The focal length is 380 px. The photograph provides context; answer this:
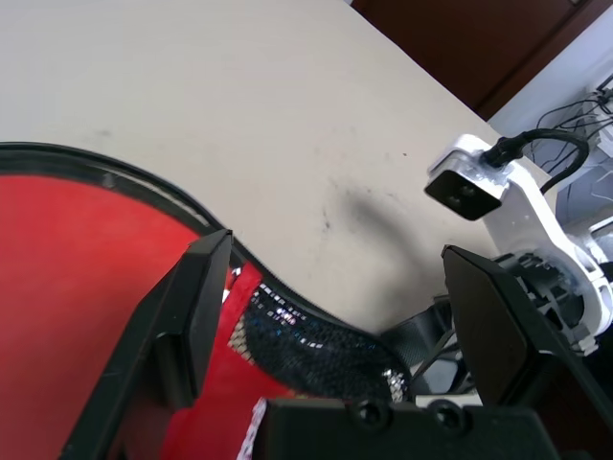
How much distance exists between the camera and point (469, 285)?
109 mm

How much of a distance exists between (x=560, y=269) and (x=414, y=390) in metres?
0.12

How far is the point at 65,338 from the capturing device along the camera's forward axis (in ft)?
0.56

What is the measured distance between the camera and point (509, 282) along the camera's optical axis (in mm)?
98

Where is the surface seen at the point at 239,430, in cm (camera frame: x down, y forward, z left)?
(9.8, 18.5, 3.2)

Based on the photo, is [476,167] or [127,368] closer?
[127,368]

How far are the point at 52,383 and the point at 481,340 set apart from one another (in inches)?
6.70

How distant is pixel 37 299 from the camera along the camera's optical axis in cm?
17.7

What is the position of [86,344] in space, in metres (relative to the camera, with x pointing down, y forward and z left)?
(0.052, 0.174, 0.101)

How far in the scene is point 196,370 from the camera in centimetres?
8.7

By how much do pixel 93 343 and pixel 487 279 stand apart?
17.0 centimetres

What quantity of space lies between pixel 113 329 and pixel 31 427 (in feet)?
0.16

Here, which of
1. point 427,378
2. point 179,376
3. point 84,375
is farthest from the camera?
point 427,378

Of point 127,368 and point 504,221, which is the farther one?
point 504,221

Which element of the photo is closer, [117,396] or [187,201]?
[117,396]

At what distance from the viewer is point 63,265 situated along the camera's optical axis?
0.19m

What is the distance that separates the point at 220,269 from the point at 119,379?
0.158 feet

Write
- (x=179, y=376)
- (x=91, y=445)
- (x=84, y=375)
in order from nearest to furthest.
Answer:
(x=91, y=445) → (x=179, y=376) → (x=84, y=375)

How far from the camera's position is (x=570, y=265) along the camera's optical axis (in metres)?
0.23

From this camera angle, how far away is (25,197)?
19.8 centimetres

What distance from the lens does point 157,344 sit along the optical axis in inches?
3.01

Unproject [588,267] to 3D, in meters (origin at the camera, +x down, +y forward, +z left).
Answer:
(0.022, 0.228, -0.172)

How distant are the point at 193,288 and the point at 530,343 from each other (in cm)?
7.6
